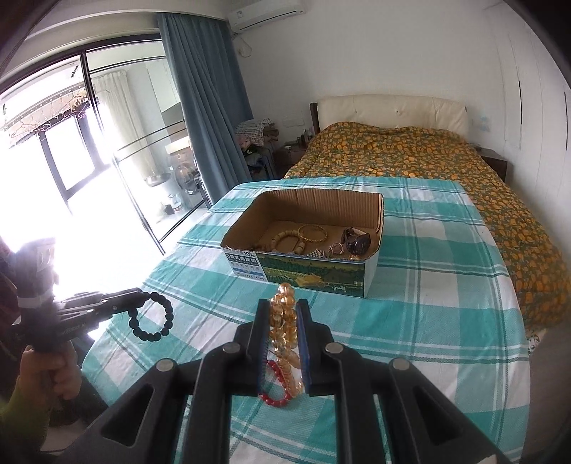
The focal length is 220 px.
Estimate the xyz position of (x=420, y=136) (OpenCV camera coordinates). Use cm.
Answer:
(129.1, -102.1, 153.2)

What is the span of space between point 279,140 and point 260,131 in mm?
383

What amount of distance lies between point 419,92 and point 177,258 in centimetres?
251.4

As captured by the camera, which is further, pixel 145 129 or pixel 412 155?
pixel 145 129

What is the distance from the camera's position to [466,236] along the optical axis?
0.359m

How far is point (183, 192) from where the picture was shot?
2647 mm

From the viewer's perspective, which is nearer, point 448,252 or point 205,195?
point 448,252

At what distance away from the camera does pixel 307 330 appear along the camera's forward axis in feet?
0.299

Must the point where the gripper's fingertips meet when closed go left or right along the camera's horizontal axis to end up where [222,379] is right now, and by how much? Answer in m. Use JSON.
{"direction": "left", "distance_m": 0.020}

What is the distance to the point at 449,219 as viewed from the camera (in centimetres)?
41.4

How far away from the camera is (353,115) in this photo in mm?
1832

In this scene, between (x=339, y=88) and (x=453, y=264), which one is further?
(x=339, y=88)

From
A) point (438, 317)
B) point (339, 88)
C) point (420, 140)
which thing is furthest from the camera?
point (339, 88)

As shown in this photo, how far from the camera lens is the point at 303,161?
181.7 cm

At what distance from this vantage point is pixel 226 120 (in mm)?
1741

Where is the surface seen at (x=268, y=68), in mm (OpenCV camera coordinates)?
(-150, -2064, 1909)

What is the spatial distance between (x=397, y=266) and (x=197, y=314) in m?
0.390

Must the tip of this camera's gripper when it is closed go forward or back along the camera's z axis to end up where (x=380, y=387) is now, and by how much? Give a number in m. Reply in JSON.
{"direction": "back", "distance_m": 0.065}

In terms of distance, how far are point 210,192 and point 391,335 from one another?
6.291 ft

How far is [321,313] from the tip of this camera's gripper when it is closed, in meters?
0.227

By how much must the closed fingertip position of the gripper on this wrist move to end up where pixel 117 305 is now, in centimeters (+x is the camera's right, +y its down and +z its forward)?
(-17.1, 2.4, 4.6)

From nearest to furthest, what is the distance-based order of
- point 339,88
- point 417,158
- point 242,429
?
point 242,429 < point 417,158 < point 339,88

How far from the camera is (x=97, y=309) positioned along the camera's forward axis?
0.152 meters

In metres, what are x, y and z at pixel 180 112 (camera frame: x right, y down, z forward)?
(-1.259, -1.676, 2.155)

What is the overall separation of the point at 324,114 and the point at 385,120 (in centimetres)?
63.6

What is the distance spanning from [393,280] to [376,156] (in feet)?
5.192

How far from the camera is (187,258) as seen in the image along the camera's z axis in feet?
1.806
